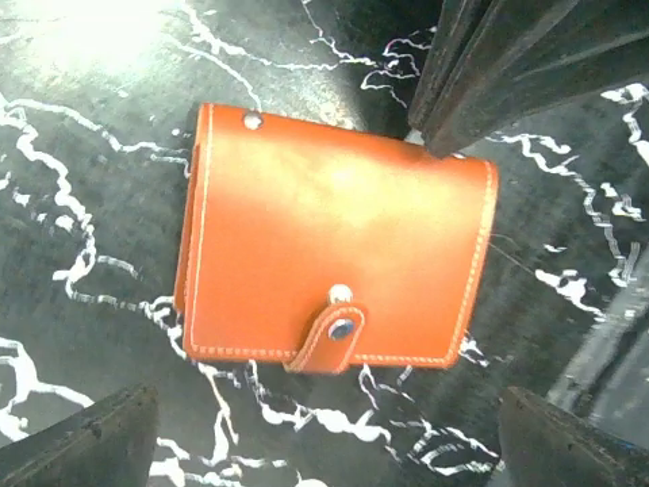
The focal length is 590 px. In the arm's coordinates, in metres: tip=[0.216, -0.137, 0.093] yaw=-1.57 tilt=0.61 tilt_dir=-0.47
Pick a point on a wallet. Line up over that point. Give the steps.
Wallet: at (338, 226)
Spot straight below the gripper: (276, 328)
Gap right in the picture: about 0.022 m
Gap up in the picture: about 0.035 m
Picture right, in the arm's axes = (cos(yaw), sin(yaw)) = (cos(-1.57), sin(-1.57)) = (0.001, -1.000)
Picture up, in the arm's axes = (-sin(yaw), cos(yaw)) = (1.000, 0.001)
Move = gap right * picture right + gap up * picture up = 0.022 * (0.001, -1.000) + 0.035 * (1.000, 0.001) = (0.035, -0.022) m
Goal = tip + move = (0.216, -0.137) + (0.035, -0.022) = (0.251, -0.159) m
Length of the move = sqrt(0.035^2 + (-0.022)^2) = 0.041 m
Lined up before the move (within 0.02 m)? 0.041 >= 0.02, so no
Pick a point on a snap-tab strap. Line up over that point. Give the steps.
Snap-tab strap: at (322, 357)
Spot straight below the gripper: (276, 328)
Gap right in the picture: about 0.016 m
Gap up in the picture: about -0.012 m
Picture right, in the arm's axes = (cos(yaw), sin(yaw)) = (cos(-1.57), sin(-1.57)) = (0.001, -1.000)
Picture up, in the arm's axes = (-sin(yaw), cos(yaw)) = (1.000, 0.001)
Move = gap right * picture right + gap up * picture up = 0.016 * (0.001, -1.000) + (-0.012) * (1.000, 0.001) = (-0.012, -0.016) m
Goal = tip + move = (0.216, -0.137) + (-0.012, -0.016) = (0.204, -0.153) m
Length of the move = sqrt((-0.012)^2 + (-0.016)^2) = 0.02000 m
Lined up before the move (within 0.02 m)? 0.02000 >= 0.02, so no
